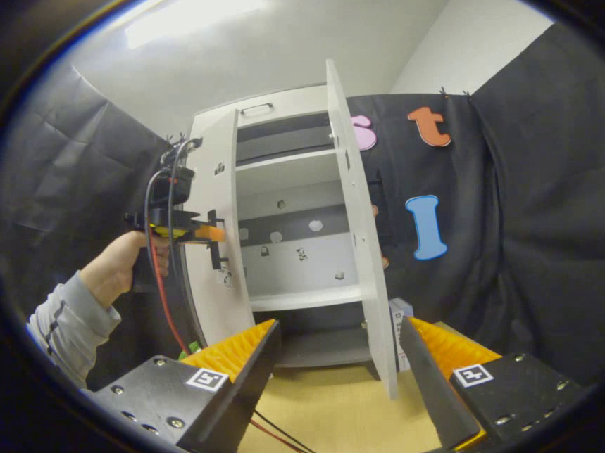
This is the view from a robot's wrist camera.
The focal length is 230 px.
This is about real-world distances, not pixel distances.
Input: dist point (342, 268) to point (470, 273)?
Output: 23.6 inches
Input: What's the distance between point (222, 81) and point (312, 61)?
Output: 34.8 inches
Input: What depth does the camera see point (298, 244) at?
Output: 32.9 inches
Input: How far back from the lens is point (379, 304)?
Output: 11.2 inches
